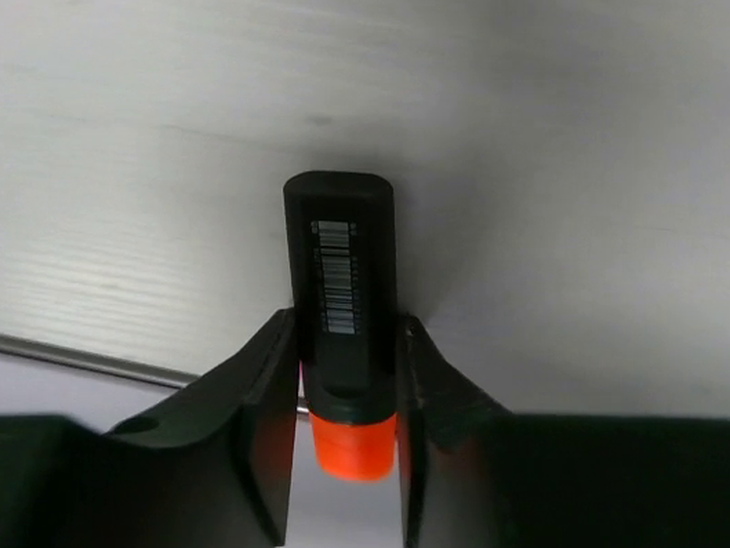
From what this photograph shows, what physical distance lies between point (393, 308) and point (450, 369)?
0.036 meters

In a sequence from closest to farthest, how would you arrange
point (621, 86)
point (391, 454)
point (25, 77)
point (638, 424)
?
point (638, 424) → point (621, 86) → point (25, 77) → point (391, 454)

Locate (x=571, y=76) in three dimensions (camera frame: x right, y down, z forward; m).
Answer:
(0.037, -0.035, 0.096)

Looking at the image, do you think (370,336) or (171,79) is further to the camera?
(370,336)

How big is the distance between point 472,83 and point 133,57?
68 mm

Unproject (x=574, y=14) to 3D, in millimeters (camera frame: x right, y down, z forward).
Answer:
(35, -44, 89)

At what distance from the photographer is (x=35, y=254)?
0.153m

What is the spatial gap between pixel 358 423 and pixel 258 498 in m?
0.064

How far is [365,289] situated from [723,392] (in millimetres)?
100

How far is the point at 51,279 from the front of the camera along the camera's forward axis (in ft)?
0.524

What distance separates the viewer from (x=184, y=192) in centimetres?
12.9

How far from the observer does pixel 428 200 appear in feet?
0.389

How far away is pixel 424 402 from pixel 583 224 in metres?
0.057

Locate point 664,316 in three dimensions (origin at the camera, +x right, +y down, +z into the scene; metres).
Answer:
(0.072, 0.010, 0.129)

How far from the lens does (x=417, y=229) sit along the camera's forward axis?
124 mm

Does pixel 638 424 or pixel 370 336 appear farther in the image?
pixel 370 336

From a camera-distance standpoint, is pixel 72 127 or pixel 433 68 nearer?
pixel 433 68

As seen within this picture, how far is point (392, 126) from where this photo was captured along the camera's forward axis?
0.356 ft

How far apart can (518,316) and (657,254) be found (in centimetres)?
3.5

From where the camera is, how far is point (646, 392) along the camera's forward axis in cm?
14.7

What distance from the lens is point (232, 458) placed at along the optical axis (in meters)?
0.073

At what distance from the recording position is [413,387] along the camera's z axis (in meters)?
0.093

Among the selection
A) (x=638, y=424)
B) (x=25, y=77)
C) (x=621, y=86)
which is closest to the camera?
(x=638, y=424)
